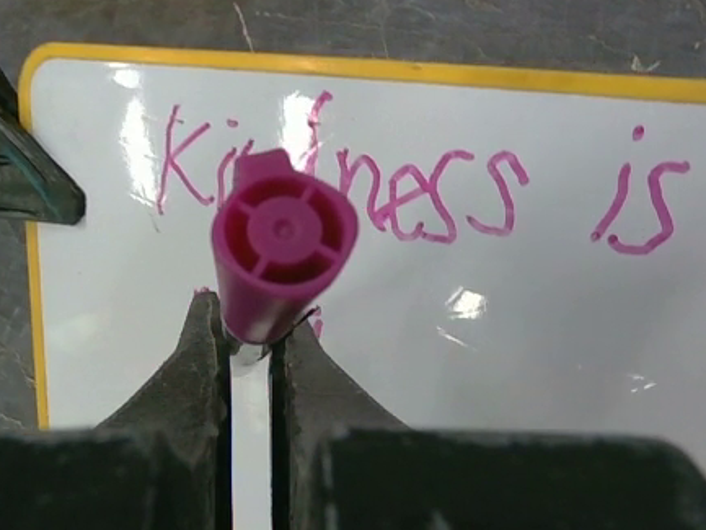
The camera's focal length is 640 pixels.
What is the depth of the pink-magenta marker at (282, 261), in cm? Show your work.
True span ≈ 1.3 cm
Endpoints: (218, 214), (321, 290)
Span in the image = √((321 − 218)² + (290 − 214)²) = 128 px
Depth = focal length × true span / span in the image = 640 × 1.3 / 128 = 6.5 cm
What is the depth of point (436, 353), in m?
0.20
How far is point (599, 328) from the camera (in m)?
0.17
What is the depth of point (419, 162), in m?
0.19
